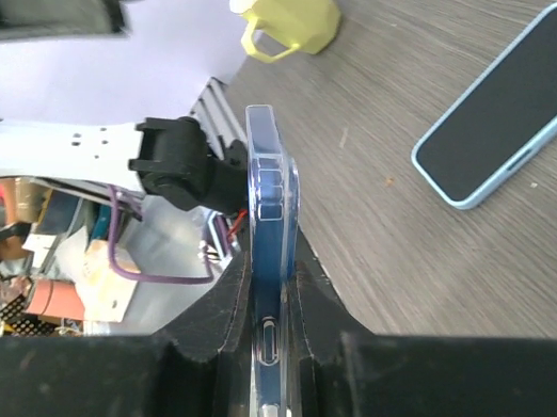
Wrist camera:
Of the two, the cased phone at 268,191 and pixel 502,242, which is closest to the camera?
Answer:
cased phone at 268,191
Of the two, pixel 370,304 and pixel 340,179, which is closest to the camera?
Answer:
pixel 370,304
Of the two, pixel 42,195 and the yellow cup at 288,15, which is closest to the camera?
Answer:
yellow cup at 288,15
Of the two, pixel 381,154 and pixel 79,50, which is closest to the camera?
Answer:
pixel 381,154
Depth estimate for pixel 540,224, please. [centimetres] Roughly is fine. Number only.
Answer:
27
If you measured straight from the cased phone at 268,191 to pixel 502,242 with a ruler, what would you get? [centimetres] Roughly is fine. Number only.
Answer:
24
